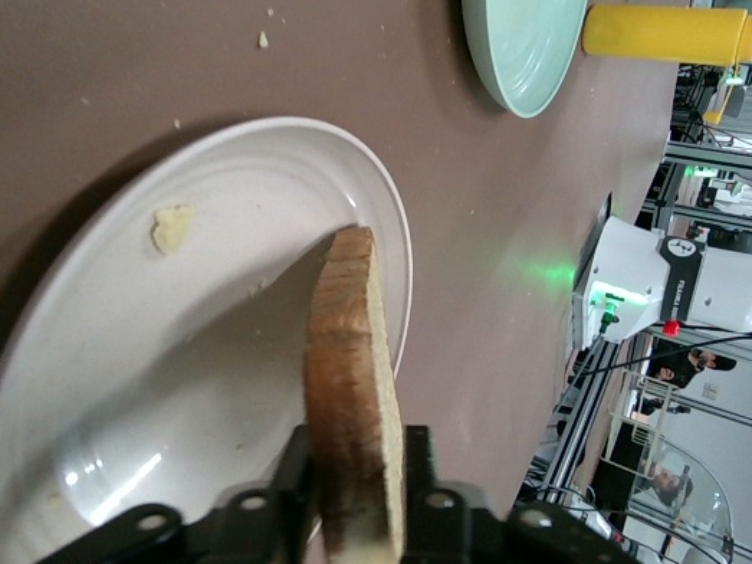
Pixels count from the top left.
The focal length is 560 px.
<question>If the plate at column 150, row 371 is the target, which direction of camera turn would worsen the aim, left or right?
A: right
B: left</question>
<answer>A</answer>
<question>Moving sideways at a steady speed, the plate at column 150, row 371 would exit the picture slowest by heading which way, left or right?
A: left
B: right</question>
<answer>B</answer>
